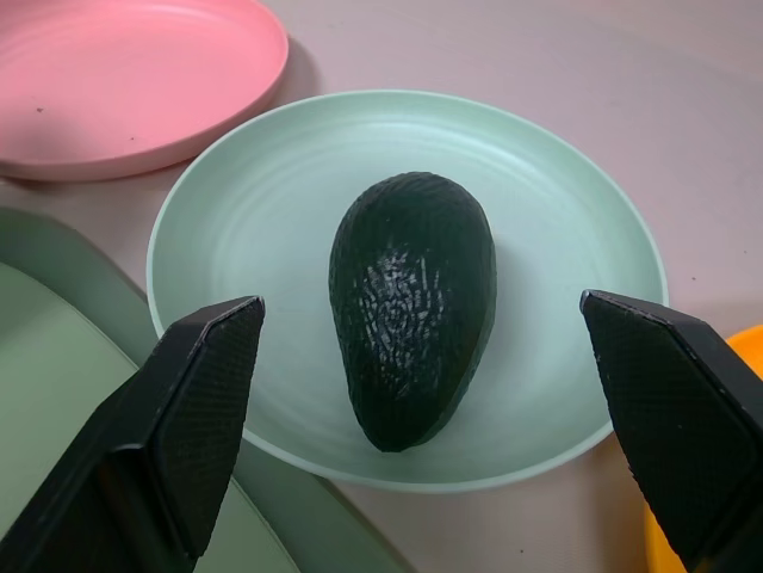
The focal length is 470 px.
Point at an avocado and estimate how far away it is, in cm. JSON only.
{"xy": [413, 305], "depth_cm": 13.8}
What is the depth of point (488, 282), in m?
0.15
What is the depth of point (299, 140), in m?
0.23
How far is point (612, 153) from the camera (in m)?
0.26
